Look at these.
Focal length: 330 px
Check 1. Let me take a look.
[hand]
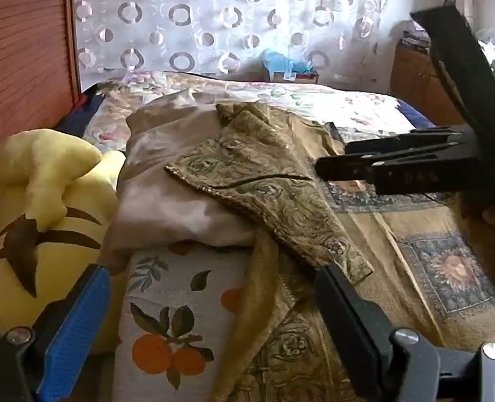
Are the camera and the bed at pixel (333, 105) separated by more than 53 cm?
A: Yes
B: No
A
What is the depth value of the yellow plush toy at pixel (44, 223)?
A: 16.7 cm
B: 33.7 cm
B
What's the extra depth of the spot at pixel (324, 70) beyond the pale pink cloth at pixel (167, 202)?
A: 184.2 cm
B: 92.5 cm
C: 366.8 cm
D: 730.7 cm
A
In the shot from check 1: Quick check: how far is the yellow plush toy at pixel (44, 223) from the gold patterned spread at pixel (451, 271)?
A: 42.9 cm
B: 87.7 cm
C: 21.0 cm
A
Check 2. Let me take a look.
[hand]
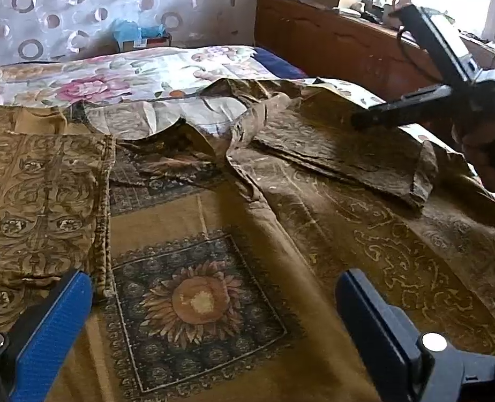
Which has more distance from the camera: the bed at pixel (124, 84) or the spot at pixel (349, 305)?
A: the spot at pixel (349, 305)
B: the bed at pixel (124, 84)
B
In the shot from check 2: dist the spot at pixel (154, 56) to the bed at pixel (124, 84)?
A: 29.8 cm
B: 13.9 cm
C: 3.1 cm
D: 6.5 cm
A
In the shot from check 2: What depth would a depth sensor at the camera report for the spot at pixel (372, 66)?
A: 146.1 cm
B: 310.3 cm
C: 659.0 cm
A
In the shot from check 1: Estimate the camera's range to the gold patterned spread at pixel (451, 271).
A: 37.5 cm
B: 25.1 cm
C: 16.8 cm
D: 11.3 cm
B
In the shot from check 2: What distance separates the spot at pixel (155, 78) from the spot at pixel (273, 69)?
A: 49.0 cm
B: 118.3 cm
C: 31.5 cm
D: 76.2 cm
A
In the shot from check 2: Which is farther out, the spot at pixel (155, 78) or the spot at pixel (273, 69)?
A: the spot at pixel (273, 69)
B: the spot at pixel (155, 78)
A
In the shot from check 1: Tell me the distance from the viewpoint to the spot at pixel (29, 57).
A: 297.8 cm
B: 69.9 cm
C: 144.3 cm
B
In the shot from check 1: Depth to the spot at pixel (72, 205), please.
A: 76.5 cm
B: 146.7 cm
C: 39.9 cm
C
